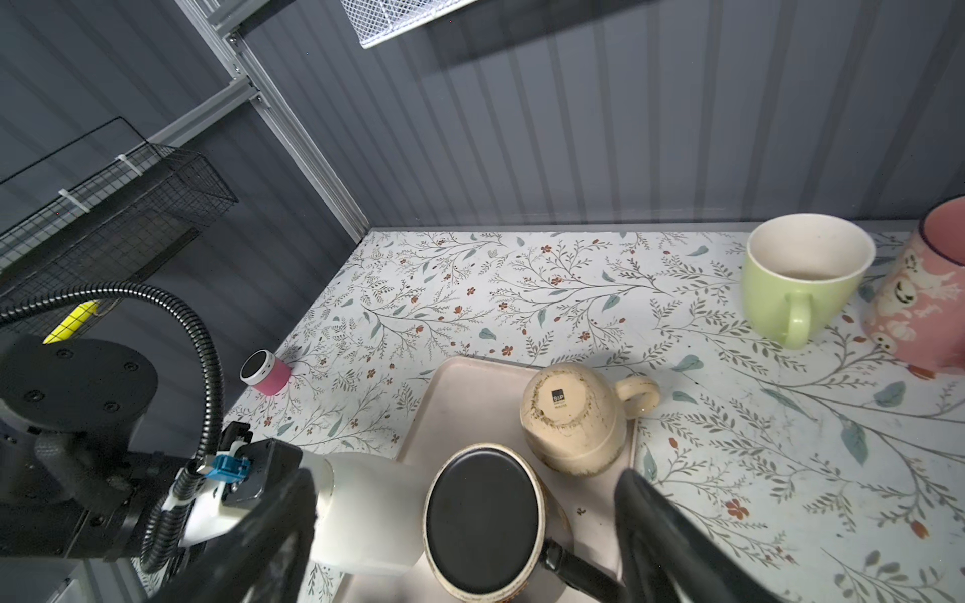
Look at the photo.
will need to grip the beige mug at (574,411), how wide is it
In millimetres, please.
That'd be about 96 mm.

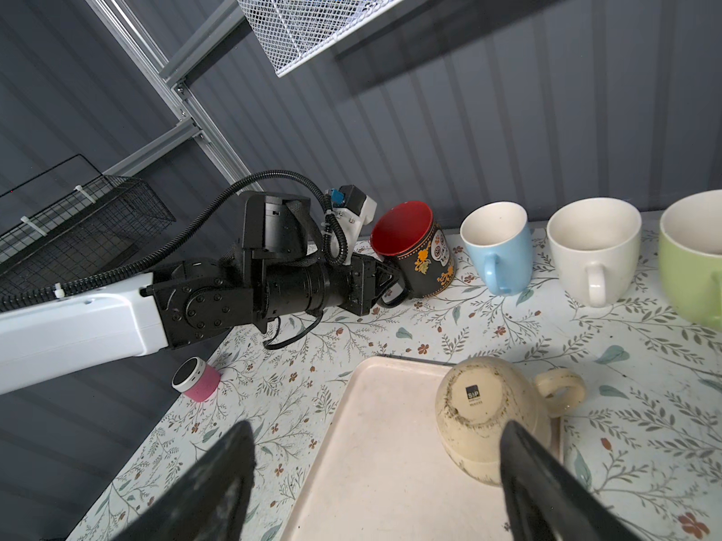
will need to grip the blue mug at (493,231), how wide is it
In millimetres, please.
That'd be about 75 mm.

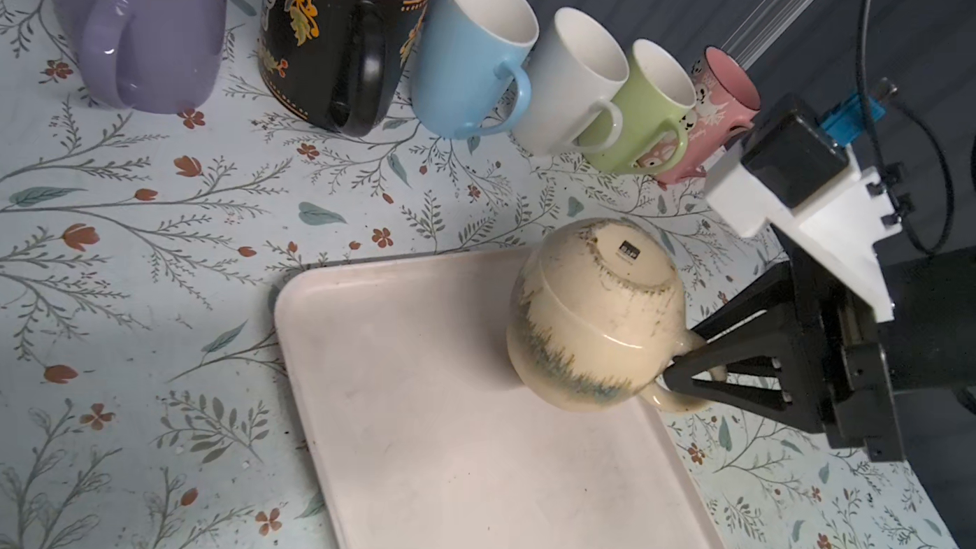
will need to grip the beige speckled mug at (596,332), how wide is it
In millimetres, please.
That'd be about 96 mm.

